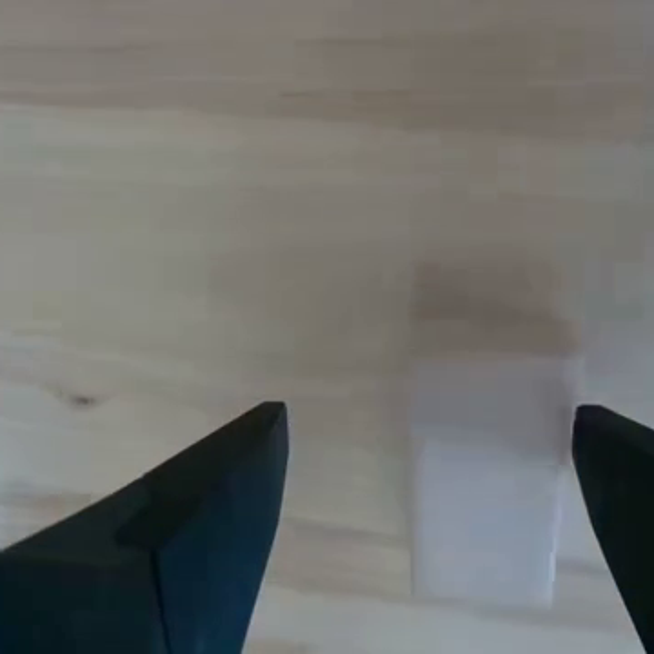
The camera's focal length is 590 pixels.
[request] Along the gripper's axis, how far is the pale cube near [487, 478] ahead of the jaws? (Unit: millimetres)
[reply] 8 millimetres.
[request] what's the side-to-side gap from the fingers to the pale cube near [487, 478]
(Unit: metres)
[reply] Right by 0.013 metres.
